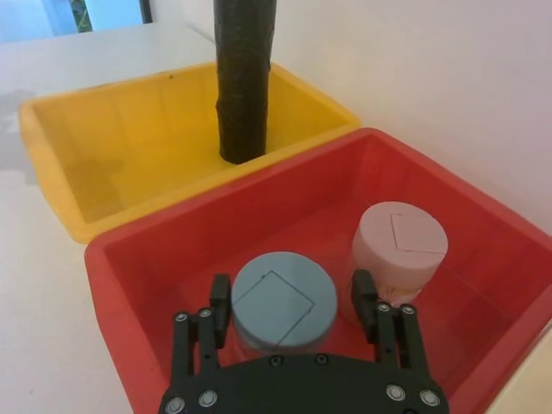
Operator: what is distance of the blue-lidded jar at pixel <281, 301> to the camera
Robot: 15.4 cm
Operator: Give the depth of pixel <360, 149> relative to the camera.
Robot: 29.0 cm
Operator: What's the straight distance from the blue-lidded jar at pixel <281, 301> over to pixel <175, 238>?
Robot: 9.3 cm
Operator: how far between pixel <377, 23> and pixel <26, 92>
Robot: 42.2 cm
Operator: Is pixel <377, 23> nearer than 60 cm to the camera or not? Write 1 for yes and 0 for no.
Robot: 1
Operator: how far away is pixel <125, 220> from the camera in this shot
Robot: 19.9 cm
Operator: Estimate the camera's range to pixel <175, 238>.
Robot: 21.5 cm
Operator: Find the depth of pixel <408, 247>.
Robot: 18.3 cm
